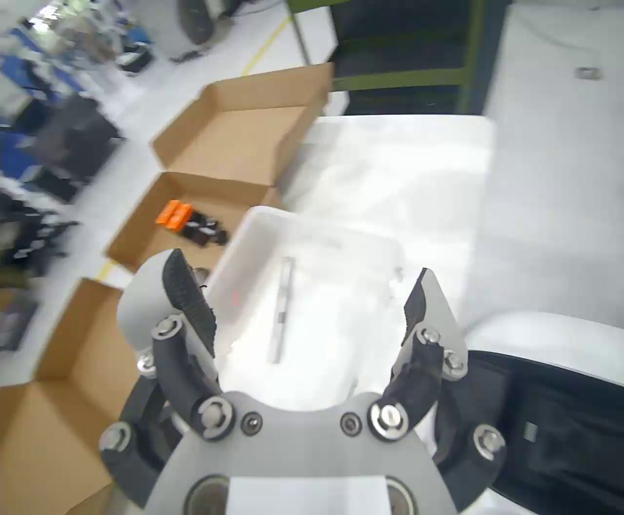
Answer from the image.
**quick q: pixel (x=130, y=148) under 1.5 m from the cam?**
no

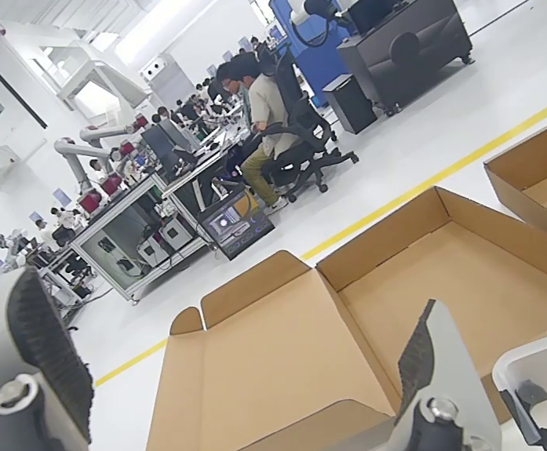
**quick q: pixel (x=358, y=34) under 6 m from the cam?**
yes

